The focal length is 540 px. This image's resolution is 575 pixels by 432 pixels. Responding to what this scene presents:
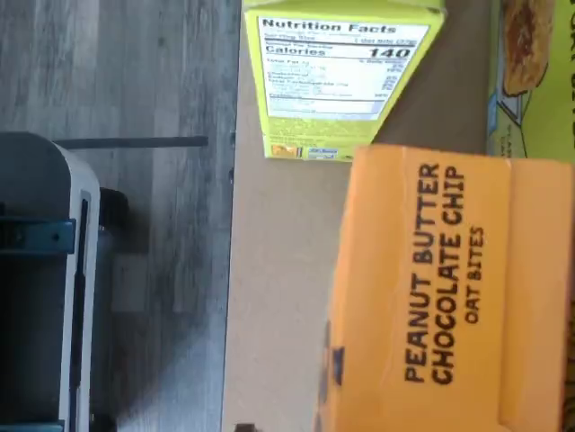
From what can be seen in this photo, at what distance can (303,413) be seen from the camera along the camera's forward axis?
0.26 m

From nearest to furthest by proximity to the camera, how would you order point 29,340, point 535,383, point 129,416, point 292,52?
1. point 535,383
2. point 292,52
3. point 29,340
4. point 129,416

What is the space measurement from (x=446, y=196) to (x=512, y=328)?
30 millimetres

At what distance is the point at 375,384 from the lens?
0.12 meters

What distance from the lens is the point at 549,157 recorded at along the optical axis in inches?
7.72

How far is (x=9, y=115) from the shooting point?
1055 millimetres

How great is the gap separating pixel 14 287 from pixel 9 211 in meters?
0.10

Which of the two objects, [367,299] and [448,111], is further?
[448,111]

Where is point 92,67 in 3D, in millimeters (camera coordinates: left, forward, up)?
(394, 1059, 308)

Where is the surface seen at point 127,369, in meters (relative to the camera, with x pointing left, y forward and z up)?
(0.303, 0.980, -0.258)

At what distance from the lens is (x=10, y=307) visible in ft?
2.20

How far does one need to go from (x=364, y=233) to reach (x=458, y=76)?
0.609 feet

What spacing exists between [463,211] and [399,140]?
0.530 ft

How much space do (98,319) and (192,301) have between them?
175 millimetres

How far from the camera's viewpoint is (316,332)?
263 mm

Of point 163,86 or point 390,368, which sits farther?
point 163,86

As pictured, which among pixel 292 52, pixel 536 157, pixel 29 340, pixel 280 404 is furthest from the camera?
pixel 29 340

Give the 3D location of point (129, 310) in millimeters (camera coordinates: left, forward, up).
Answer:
(302, 994, -153)

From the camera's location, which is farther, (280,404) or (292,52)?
(280,404)

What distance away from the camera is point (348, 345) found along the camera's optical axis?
11.7 cm

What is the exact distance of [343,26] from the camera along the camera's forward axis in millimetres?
132

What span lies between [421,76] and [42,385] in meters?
0.59

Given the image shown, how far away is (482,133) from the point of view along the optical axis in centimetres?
27.2
